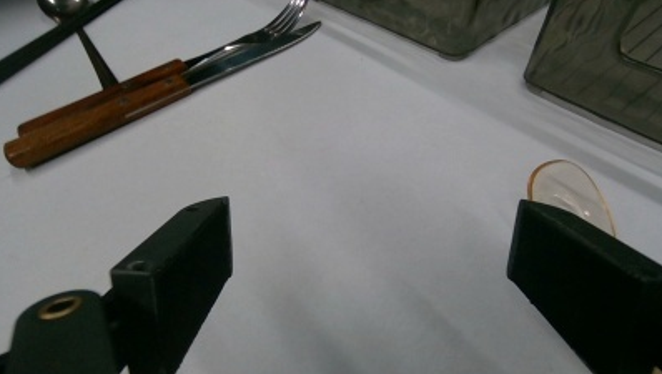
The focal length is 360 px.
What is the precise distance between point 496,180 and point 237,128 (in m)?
0.135

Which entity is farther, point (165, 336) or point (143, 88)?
point (143, 88)

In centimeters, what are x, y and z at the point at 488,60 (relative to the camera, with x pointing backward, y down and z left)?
(-21.8, -7.7, -9.5)

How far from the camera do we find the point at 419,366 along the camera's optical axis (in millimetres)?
115

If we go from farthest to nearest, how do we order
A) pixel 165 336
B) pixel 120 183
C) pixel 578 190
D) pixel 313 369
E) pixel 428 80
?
1. pixel 428 80
2. pixel 120 183
3. pixel 578 190
4. pixel 313 369
5. pixel 165 336

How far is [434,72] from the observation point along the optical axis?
0.708ft

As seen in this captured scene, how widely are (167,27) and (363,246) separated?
0.829ft

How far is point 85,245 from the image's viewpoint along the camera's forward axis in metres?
0.159

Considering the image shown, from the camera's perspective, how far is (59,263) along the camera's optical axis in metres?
0.154

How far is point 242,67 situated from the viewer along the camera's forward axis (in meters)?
0.235

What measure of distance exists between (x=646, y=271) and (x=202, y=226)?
0.277ft

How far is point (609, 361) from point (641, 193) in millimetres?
118

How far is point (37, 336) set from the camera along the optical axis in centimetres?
5.2

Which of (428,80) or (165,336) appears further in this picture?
(428,80)

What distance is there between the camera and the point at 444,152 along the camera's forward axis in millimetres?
174

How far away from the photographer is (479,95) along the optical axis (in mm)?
198

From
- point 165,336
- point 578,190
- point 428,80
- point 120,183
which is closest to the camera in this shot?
point 165,336

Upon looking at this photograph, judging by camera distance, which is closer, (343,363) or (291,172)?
(343,363)

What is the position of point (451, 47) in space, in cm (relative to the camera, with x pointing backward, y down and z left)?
(-21.6, -8.4, -7.2)

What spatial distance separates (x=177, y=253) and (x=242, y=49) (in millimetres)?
210

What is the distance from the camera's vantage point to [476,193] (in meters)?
0.157

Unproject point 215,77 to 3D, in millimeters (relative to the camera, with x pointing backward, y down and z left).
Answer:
(-228, -69, 73)

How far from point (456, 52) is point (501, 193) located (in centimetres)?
10.4
